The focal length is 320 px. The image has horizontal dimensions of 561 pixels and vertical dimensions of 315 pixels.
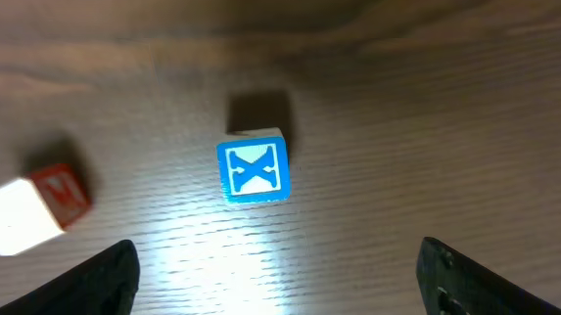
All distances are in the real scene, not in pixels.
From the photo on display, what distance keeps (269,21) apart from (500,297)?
142 mm

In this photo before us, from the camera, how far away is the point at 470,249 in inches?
7.40

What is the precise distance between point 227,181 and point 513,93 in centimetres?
15.7

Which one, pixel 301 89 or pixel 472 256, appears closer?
pixel 301 89

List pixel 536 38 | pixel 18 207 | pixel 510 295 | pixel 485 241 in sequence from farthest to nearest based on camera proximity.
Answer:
pixel 485 241 → pixel 536 38 → pixel 18 207 → pixel 510 295

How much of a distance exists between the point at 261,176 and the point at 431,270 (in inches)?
2.98

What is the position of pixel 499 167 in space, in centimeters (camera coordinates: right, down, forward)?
(12.2, 0.6, 17.9)

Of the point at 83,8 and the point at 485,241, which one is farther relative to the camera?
the point at 485,241

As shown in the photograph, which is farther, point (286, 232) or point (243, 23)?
point (286, 232)

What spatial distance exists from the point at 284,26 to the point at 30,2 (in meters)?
0.125

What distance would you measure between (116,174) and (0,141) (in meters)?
0.062

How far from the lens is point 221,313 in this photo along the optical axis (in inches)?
7.41

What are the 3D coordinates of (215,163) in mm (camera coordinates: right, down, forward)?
(-35, 3, 170)

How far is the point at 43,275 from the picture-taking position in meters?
0.178

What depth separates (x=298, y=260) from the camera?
0.184 m

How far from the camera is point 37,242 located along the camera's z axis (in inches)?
5.63

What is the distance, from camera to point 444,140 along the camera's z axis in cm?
17.4

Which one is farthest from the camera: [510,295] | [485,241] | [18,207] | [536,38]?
[485,241]

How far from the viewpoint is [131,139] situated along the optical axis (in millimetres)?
165

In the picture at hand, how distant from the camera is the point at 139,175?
0.169 metres

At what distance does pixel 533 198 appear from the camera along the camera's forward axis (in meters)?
0.183

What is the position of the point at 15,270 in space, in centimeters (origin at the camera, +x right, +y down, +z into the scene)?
(-15.1, 6.4, 17.6)

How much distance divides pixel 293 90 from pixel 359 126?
40 millimetres
